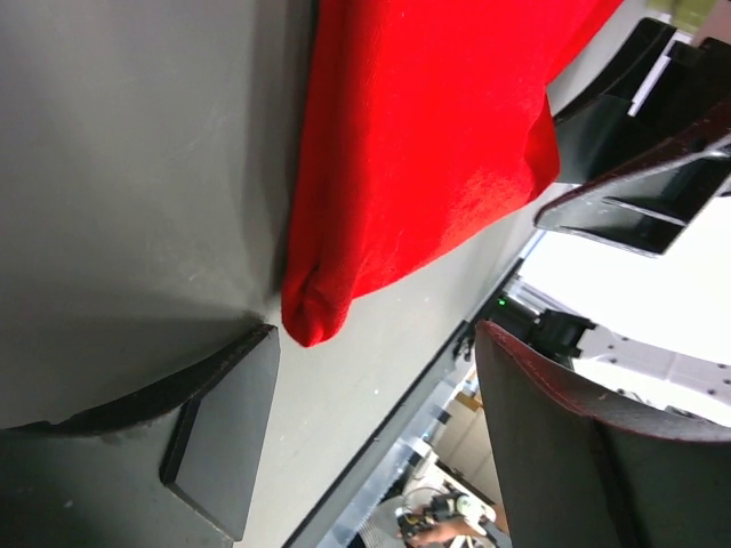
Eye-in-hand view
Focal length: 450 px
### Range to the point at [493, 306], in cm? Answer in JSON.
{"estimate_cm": 65.5}

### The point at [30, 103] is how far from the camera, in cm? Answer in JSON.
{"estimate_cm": 6.0}

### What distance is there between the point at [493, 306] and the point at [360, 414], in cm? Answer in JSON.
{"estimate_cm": 35.7}

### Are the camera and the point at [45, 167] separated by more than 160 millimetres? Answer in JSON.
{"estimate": false}

